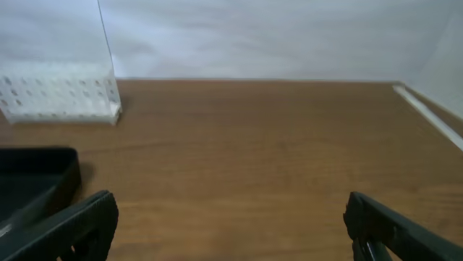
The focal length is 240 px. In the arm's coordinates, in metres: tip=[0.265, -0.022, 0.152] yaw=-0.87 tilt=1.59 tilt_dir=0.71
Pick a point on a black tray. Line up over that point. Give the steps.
Black tray: pixel (39, 170)
Where the gripper would land: below the picture
Gap right in the picture ≈ -0.255 m
Gap up in the picture ≈ 0.146 m
Picture right, in the arm's axes = (cos(yaw), sin(yaw)) = (cos(-0.87), sin(-0.87)) = (0.645, -0.764)
Picture up, in the arm's axes = (-sin(yaw), cos(yaw)) = (0.764, 0.645)
Move = gap right × picture right + gap up × picture up = -0.255 × (0.645, -0.764) + 0.146 × (0.764, 0.645) = (-0.053, 0.289) m
New position = tip + move = (0.265, -0.022) + (-0.053, 0.289) = (0.212, 0.267) m
Length of the move = √((-0.053)² + 0.289²) = 0.294 m
Lined up to begin with (within 0.02 m)? 0.294 ≥ 0.02, so no
